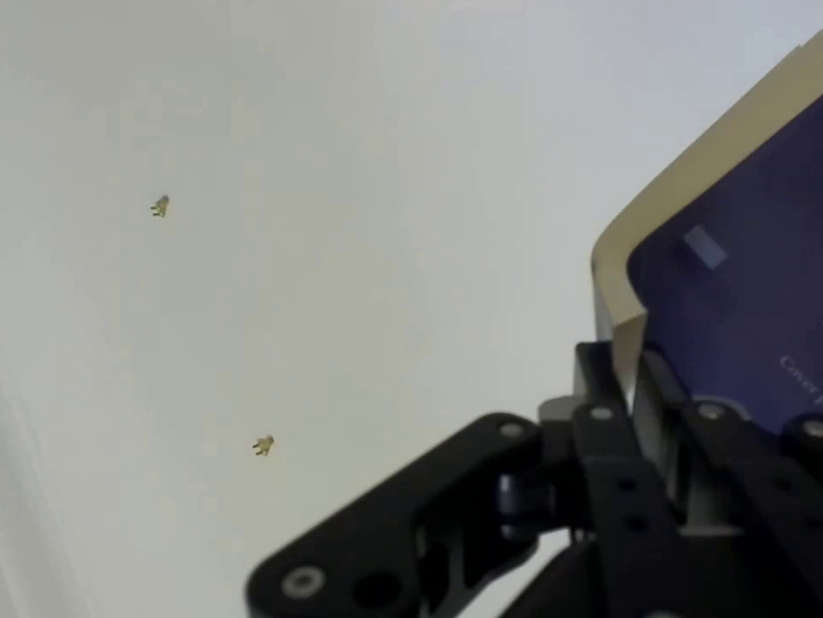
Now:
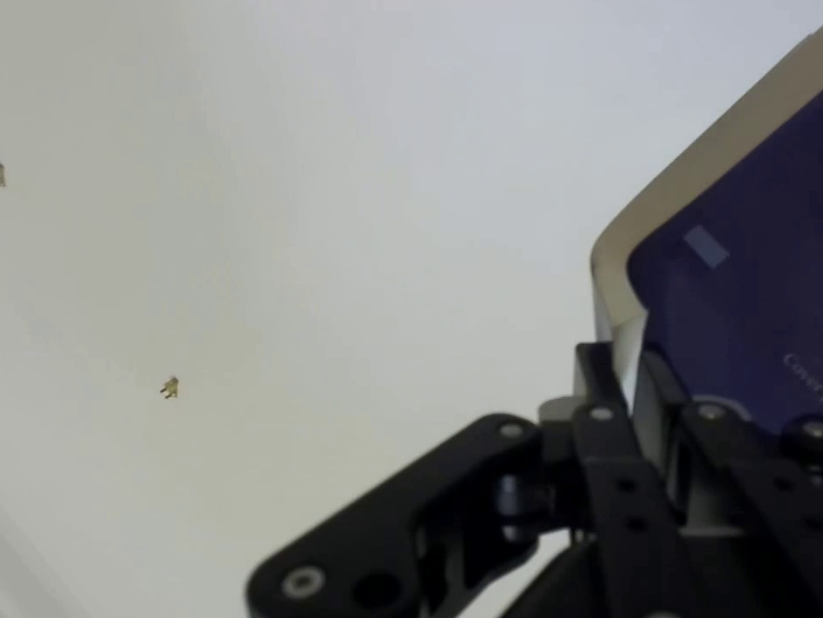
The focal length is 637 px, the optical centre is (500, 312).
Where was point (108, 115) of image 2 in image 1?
[289, 186]
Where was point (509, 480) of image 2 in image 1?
on the gripper
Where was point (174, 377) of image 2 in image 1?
[269, 437]
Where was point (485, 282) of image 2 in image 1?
hidden
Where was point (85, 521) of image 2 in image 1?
[131, 548]
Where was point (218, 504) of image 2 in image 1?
hidden
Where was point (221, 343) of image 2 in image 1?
[332, 422]
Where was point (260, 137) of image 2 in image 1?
[434, 246]
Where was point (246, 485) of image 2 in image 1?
hidden
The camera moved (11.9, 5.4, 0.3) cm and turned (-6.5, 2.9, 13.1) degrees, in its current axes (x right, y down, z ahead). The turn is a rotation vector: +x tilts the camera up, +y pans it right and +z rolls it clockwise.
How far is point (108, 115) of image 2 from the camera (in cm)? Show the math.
Match in image 1: (289, 186)
Lens distortion: small
Without the rotation = (289, 186) rotated by (6.5, -2.9, -13.1) degrees = (214, 164)
Shift in x = 214 − 108 = 106 px
Pixels from centre = 214 − 500 = -286 px
Depth = (focal length × move right − pixels from centre × move ahead) / shift = (637 × 11.9 − (-286) × 0.3) / 106 = (7580.3 − (-85.8)) / 106 = 7666.1 / 106 = 72.3 cm
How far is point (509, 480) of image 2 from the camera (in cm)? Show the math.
Match in image 1: it moves with the camera, so can't triangulate
Depth ≈ 11.6 cm
